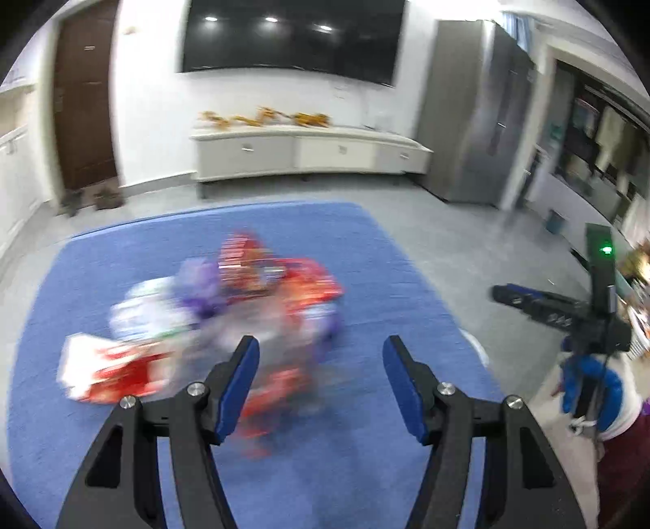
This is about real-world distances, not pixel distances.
Give an estimate of the distance between the point at (466, 344) and the point at (469, 230). No need to be exact. The vector from the point at (466, 344) to the point at (469, 230) has a length of 1.6 metres.
Estimate how far from the lens the point at (415, 115) is. No need to be exact. Seen from the camera, the point at (415, 115) lies at a depth of 1.8 metres.
What's the depth to the point at (514, 376)? No need to be exact. The camera is separated from the point at (514, 376) by 0.7 metres.
What distance is the point at (469, 230) from the camera at? No need to be exact. The camera is separated from the point at (469, 230) by 1.6 metres.
Is the point at (466, 344) less than 0.1 metres out from the lens? (yes/no) no
From where the camera sits, does the point at (460, 223) lie nearer than the point at (237, 126)? (yes/no) no
Camera distance of the point at (526, 252)? No need to be exact. The estimated depth of the point at (526, 252) from the camera is 1.5 metres.
Estimate the distance that separates the point at (526, 252) and the point at (415, 115). No need to be exact. The point at (415, 115) lies at a distance from the point at (526, 252) of about 1.5 metres.
